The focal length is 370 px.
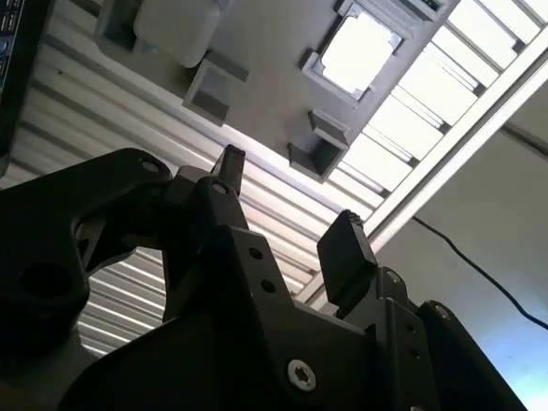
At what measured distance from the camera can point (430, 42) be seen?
0.949 feet

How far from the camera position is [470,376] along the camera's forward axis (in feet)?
0.298

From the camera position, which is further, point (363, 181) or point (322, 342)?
point (363, 181)

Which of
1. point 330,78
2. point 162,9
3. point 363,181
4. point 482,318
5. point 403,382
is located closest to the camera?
point 403,382

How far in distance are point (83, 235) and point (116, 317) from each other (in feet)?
1.358

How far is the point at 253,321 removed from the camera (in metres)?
0.068

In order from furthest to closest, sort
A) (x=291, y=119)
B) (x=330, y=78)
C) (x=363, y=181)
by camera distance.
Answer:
(x=363, y=181)
(x=291, y=119)
(x=330, y=78)

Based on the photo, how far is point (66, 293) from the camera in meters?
0.062

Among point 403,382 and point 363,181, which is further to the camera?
point 363,181

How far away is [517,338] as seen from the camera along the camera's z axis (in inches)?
66.20

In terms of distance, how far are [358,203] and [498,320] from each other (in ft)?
5.380

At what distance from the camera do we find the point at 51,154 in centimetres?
33.4

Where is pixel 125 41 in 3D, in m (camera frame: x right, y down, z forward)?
(-0.102, -0.113, 0.254)

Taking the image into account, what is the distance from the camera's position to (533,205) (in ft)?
4.311

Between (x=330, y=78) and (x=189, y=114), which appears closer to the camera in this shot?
(x=330, y=78)

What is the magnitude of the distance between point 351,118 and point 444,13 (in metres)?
0.100

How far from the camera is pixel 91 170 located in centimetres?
9.1

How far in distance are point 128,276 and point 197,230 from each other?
1.167 ft

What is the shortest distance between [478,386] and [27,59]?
0.337 meters

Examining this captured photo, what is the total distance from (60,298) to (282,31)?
0.266 meters

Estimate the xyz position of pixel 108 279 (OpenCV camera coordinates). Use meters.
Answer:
(-0.186, 0.084, 0.415)

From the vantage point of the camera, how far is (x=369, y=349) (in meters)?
0.086

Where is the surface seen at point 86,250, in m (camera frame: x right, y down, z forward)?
(-0.043, 0.010, 0.084)
